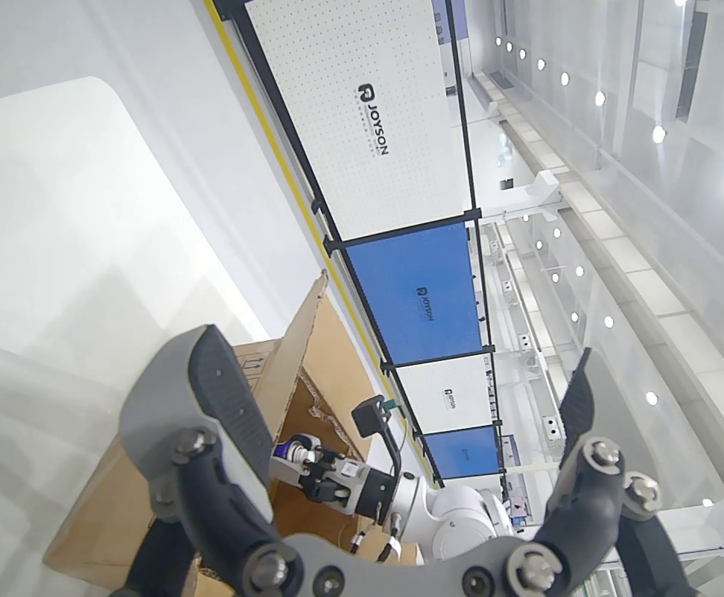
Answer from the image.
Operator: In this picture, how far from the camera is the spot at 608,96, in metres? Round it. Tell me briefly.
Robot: Approximately 5.5 m.
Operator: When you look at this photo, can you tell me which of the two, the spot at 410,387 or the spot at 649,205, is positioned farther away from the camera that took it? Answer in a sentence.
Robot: It would be the spot at 649,205.
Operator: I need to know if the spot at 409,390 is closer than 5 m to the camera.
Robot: yes
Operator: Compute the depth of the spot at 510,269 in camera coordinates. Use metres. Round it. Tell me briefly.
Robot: Somewhere near 7.1 m.
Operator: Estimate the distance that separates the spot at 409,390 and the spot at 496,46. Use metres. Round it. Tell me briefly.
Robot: Around 8.8 m, point to point.
